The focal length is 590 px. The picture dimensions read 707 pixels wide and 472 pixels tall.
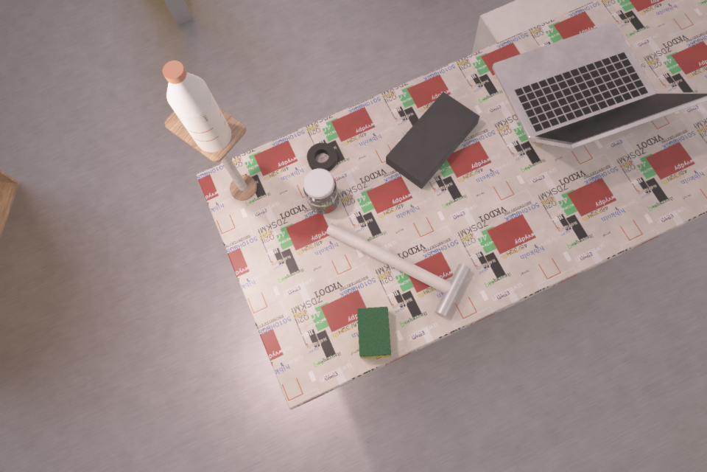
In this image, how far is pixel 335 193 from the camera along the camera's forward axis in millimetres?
1188

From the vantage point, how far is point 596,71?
1.298 meters

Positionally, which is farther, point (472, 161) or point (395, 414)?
point (395, 414)

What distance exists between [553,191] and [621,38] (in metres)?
0.406

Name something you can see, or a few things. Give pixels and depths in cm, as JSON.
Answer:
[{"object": "hammer", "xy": [409, 268], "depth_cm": 117.3}, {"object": "jar", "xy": [321, 191], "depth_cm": 115.9}]

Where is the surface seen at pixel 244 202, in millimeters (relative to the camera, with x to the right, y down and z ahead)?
(-237, -73, 1269)

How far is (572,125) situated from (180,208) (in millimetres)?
1398

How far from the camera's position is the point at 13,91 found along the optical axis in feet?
7.582

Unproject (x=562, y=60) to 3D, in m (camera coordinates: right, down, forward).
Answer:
(0.468, -0.394, 1.314)

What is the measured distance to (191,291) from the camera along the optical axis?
2.006 meters

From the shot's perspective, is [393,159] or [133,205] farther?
[133,205]

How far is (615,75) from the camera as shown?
1.292m

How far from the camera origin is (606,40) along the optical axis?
132.2 centimetres

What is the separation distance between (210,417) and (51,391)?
0.549 meters

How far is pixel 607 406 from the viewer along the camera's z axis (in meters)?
1.805

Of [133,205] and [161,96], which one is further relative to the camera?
[161,96]

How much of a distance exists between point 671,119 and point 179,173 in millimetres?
1594

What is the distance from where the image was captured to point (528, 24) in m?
1.953
